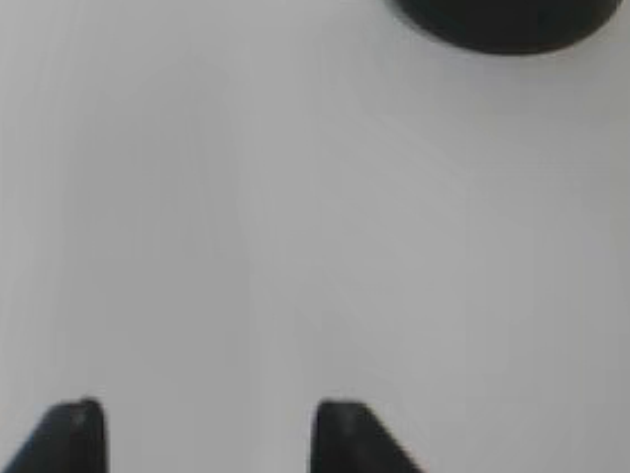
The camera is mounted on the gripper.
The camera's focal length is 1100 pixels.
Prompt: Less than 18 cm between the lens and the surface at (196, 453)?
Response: no

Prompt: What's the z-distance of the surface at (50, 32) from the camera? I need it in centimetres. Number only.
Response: 41.6

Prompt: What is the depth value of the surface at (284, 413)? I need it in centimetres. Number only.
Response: 31.7

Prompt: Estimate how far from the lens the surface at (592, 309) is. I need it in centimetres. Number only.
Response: 34.6

